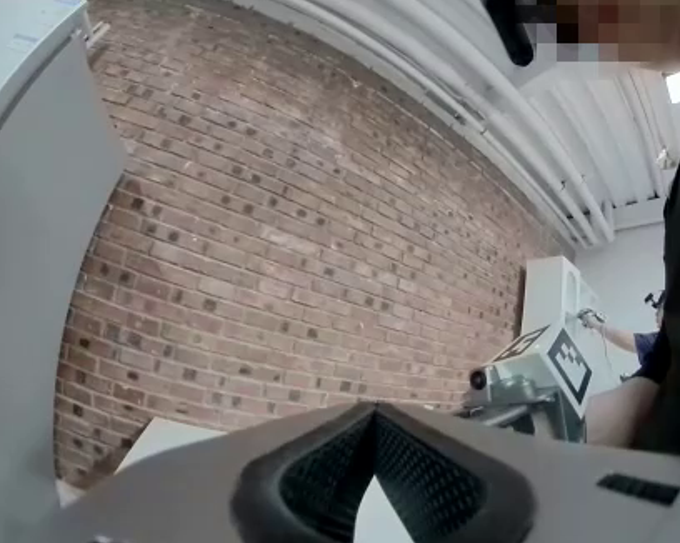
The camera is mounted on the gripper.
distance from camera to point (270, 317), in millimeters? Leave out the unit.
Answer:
867
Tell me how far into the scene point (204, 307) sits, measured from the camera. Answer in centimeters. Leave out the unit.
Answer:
78.7
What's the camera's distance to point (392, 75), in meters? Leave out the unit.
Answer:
1.262
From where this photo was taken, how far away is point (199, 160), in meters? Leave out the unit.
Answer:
0.828
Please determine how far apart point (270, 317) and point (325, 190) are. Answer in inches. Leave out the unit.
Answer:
21.4
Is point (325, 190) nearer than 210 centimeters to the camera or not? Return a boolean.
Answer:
True
